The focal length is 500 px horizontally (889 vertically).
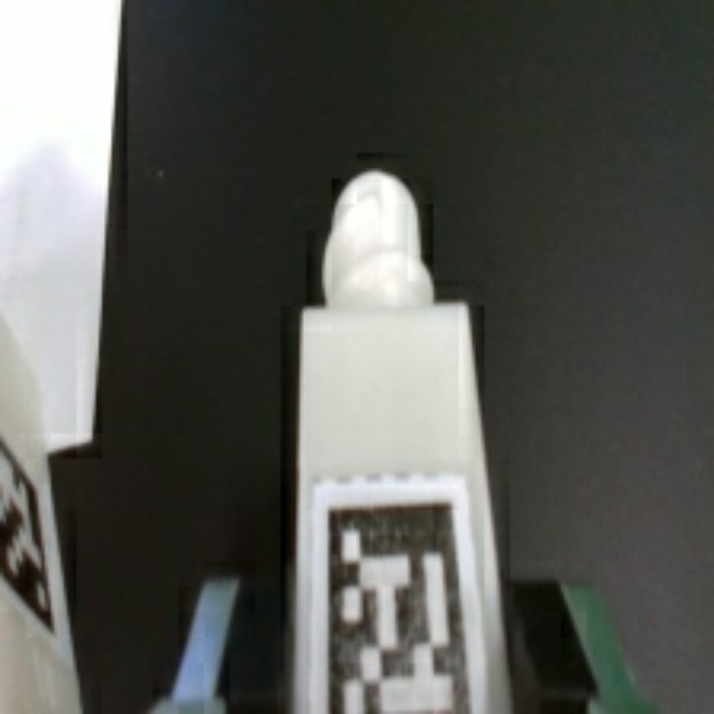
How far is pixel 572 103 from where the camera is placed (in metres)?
0.156

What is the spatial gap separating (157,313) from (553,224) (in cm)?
10.6

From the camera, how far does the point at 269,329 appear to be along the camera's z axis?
0.414 ft

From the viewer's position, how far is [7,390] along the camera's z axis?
10.2 centimetres

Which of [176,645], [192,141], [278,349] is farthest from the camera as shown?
[192,141]

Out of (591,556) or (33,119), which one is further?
(33,119)

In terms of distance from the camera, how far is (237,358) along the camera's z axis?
123 millimetres

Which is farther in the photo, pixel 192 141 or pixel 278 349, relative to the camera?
pixel 192 141

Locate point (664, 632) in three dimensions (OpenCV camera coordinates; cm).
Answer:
(6.2, 3.2, 10.3)

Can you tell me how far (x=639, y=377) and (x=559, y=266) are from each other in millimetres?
25

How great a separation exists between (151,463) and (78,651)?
2.5cm

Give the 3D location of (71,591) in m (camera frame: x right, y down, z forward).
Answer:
(-0.059, 0.028, 0.103)

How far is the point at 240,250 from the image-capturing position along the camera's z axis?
0.135m

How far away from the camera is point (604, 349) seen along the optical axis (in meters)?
0.125

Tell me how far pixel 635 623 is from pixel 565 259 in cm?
5.5

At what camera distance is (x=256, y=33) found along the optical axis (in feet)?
0.544

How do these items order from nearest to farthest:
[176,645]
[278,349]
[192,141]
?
[176,645] < [278,349] < [192,141]

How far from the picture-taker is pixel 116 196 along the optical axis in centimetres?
14.1

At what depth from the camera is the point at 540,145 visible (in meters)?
0.150

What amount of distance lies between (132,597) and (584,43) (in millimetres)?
160

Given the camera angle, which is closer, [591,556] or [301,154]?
[591,556]

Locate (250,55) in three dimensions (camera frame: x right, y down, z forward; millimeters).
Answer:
(-36, -53, 162)

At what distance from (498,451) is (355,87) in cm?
8.0
